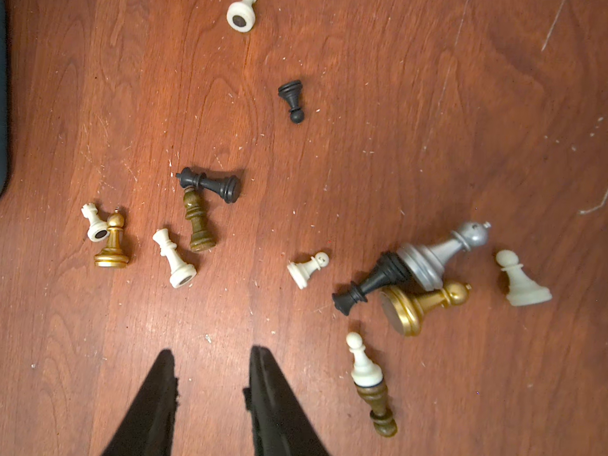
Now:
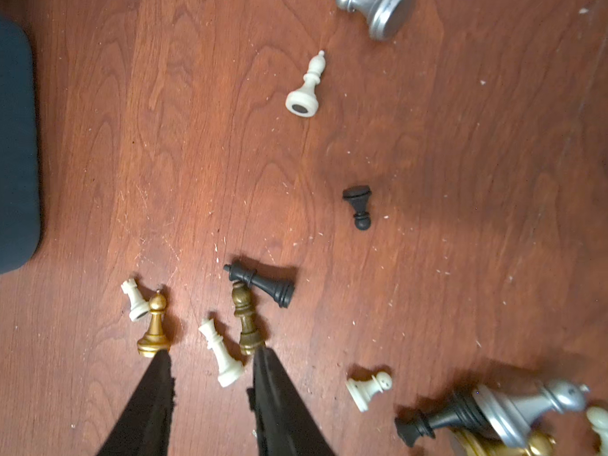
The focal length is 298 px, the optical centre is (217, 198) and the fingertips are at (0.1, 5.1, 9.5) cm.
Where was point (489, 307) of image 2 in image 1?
[409, 176]
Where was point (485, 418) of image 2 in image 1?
[407, 268]
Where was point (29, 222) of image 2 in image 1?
out of view
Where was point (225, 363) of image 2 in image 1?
[177, 264]
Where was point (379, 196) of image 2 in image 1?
[311, 93]
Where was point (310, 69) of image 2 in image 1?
out of view
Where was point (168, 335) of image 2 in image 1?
[126, 252]
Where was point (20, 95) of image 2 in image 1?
out of view
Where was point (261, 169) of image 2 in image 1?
[209, 85]
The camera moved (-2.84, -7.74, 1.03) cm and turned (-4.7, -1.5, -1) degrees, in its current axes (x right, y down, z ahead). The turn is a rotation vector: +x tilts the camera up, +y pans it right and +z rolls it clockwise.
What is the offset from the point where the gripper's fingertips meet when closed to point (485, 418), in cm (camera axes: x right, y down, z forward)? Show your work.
In image 1: (407, 268)
Lens distortion: small
Without the rotation = (407, 268) rotated by (4.7, 1.5, 1) degrees = (414, 247)
Disparity in y = 247 - 418 = -171 px
Pixels from centre = 247 - 198 = 49 px
Depth = (focal length * move down - pixels from centre * move ahead) / disparity = (298 * (-7.74) - 49 * 1.03) / (-171) = (-2306.52 - 50.47) / (-171) = -2356.99 / (-171) = 13.8 cm
Right of the camera ~ 12.5 cm
Down from the camera ~ 9.5 cm
From the fingertips = (right, down, depth) - fingertips = (12.5, 9.5, 13.8) - (0.1, 5.1, 9.5) = (12.4, 4.4, 4.3) cm
Between the fingers? no
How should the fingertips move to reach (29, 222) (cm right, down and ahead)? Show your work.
In image 1: out of view, so can't triangulate
Depth ~ 25.8 cm
Right of the camera ~ -16.2 cm
Down from the camera ~ 1.9 cm
From the fingertips = (right, down, depth) - fingertips = (-16.2, 1.9, 25.8) - (0.1, 5.1, 9.5) = (-16.3, -3.2, 16.3) cm
Between the fingers? no
